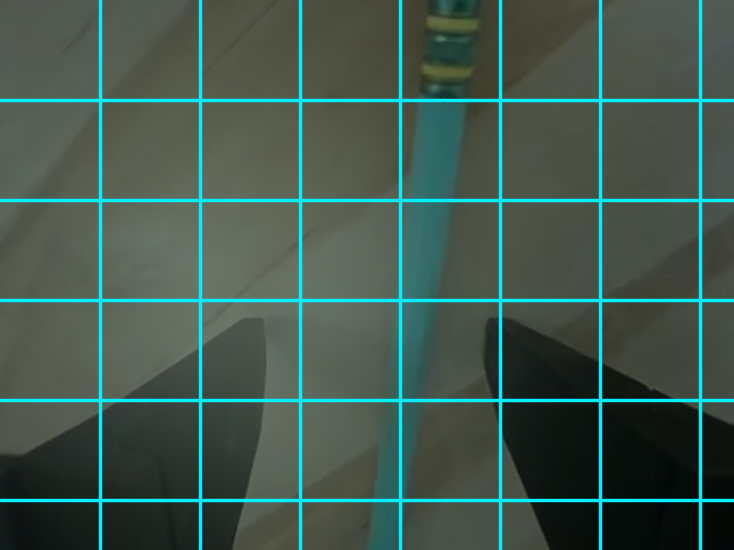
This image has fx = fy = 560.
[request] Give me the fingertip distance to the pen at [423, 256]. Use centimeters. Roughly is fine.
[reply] 2
